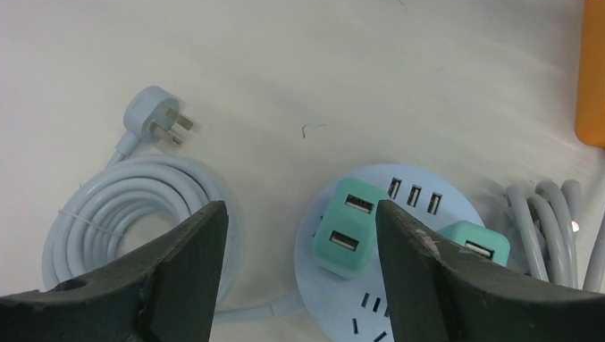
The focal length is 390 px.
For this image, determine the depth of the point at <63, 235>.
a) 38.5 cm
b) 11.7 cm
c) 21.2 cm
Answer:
c
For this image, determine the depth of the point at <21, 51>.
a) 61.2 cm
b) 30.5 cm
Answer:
b
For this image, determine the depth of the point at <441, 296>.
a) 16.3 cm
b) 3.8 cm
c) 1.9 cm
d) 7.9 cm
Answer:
d
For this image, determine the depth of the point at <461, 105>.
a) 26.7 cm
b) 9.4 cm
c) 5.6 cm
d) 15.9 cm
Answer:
a
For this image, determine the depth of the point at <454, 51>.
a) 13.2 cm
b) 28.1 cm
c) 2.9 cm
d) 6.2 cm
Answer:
b
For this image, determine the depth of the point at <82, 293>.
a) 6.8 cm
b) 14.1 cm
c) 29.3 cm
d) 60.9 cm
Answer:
a
